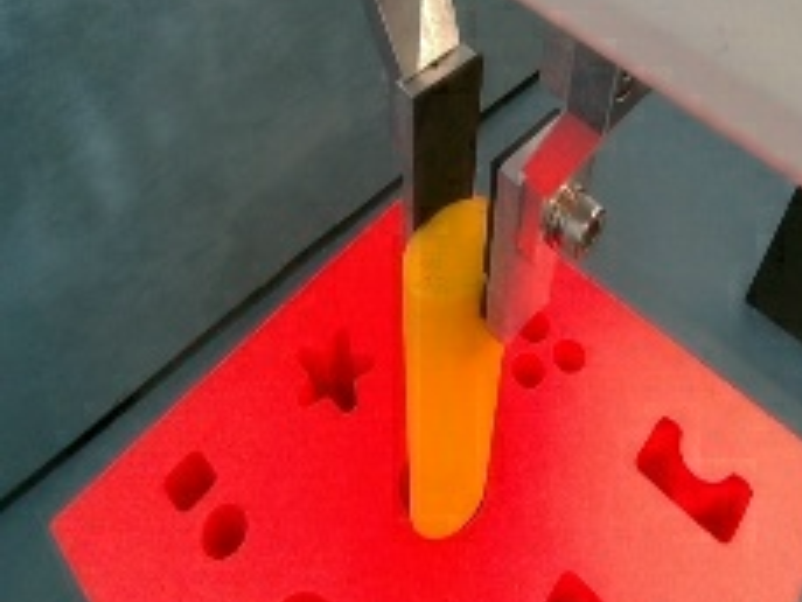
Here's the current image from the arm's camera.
### how long the smooth orange-yellow peg @ column 453, row 362 in real life
It measures roughly 10.1 cm.

### 5 cm wide hole, the smooth orange-yellow peg @ column 453, row 362 pass or not
Reply YES or NO.
YES

### I'd like the distance from the camera to the smooth orange-yellow peg @ column 453, row 362.
It's 15.5 cm away.

